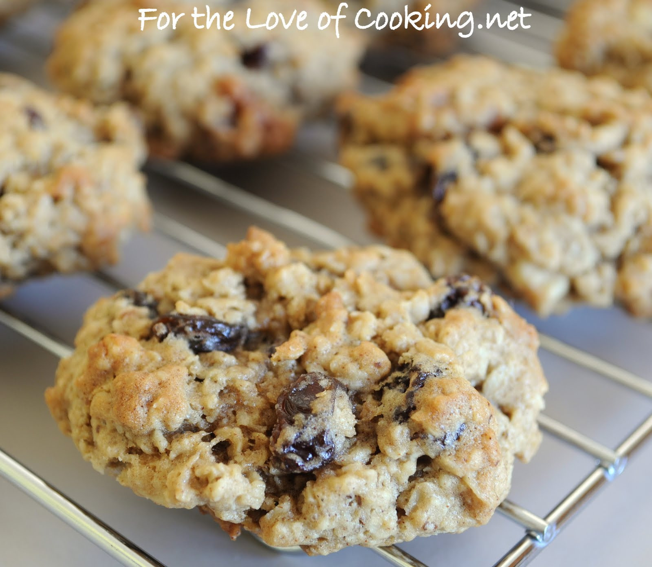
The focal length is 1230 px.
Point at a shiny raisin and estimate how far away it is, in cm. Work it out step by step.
Location: (200, 332)
Endpoints: (152, 324), (245, 339)
Apparent size = sqrt((245 - 152)^2 + (339 - 324)^2) = 94 px
Physical size ≈ 1.3 cm
Distance from the camera = focal length * physical size / apparent size = 1230 * 1.3 / 94 = 17.0 cm
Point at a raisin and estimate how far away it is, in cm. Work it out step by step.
Location: (306, 425)
Endpoints: (296, 472), (319, 373)
Apparent size = sqrt((319 - 296)^2 + (472 - 373)^2) = 102 px
Physical size ≈ 1.2 cm
Distance from the camera = focal length * physical size / apparent size = 1230 * 1.2 / 102 = 14.5 cm
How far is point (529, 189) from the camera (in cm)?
19.3
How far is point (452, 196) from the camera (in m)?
0.20
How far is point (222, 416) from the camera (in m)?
0.16
